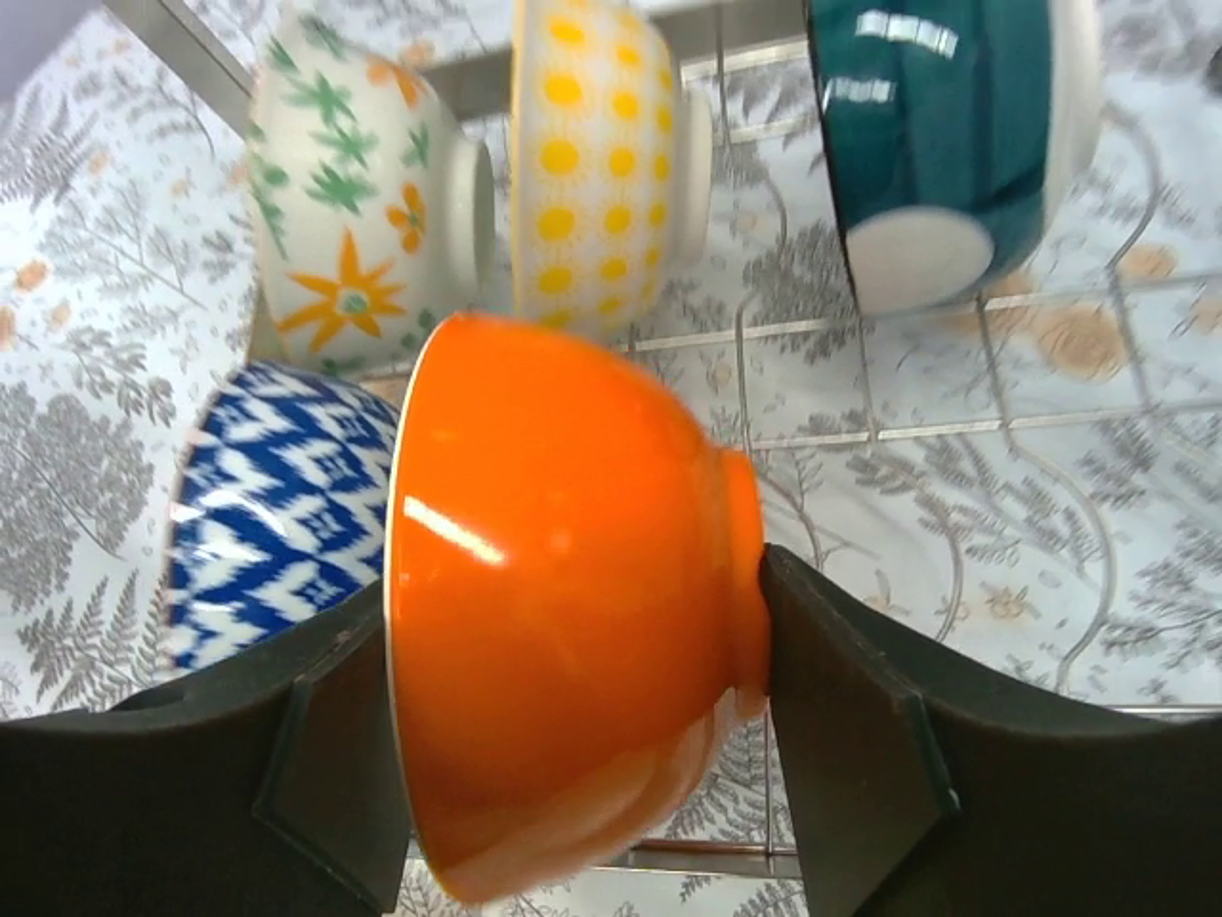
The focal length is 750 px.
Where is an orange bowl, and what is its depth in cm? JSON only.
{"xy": [579, 616], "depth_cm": 10.8}
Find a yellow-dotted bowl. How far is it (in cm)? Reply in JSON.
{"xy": [613, 144], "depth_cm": 19.3}
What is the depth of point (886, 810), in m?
0.079
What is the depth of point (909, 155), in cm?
16.9
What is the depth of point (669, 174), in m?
0.204
